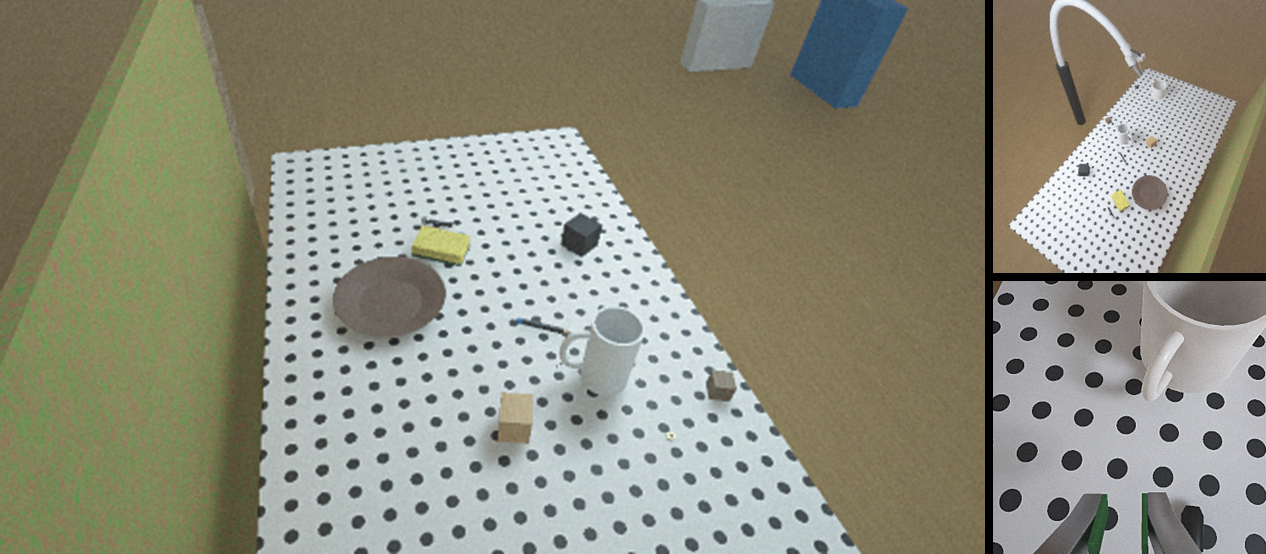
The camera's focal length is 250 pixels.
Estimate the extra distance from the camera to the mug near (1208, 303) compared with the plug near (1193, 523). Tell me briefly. Around 58 mm deeper.
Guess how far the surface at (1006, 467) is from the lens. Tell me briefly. Somewhere near 196 mm.
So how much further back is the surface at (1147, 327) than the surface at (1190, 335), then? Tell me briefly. 29 mm, approximately.
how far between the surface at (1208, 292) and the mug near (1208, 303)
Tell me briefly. Roughly 12 mm.
